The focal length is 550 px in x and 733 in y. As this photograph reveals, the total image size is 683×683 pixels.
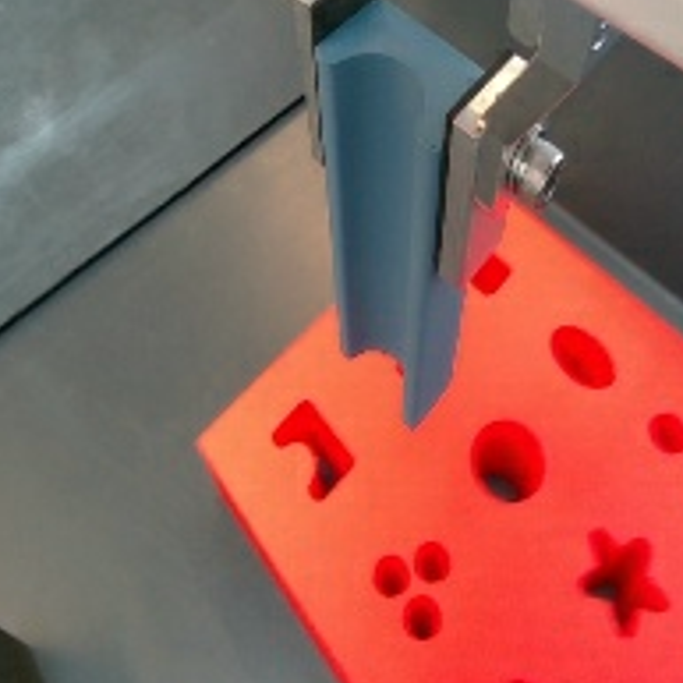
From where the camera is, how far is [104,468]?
0.354 metres

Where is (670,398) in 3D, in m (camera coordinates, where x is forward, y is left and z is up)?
(0.287, -0.177, -0.023)

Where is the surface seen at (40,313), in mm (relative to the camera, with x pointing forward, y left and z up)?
(414, 220, 16)

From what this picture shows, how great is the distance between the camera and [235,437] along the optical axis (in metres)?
0.300

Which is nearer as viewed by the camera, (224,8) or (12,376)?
(12,376)

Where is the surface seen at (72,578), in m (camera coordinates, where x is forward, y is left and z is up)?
(0.325, 0.152, -0.100)

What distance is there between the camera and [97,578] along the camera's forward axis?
1.063ft

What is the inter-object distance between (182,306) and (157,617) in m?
0.163

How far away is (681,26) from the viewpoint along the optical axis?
62 millimetres

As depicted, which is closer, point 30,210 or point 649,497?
point 649,497

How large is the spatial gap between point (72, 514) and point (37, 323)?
0.126m

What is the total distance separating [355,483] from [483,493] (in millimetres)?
64

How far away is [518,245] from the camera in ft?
1.119

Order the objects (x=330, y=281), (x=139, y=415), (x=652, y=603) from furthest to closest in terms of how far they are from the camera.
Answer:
(x=330, y=281), (x=139, y=415), (x=652, y=603)

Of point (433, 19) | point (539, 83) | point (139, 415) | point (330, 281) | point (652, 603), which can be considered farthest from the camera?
point (433, 19)

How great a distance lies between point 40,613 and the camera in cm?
31.8

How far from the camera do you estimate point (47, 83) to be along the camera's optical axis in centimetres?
41.9

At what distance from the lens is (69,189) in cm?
42.4

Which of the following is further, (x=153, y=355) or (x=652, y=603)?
(x=153, y=355)

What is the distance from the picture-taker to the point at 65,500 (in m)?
0.347

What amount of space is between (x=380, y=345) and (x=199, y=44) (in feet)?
1.155

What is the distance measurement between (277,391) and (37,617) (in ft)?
0.532

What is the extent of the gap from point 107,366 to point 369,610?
232mm
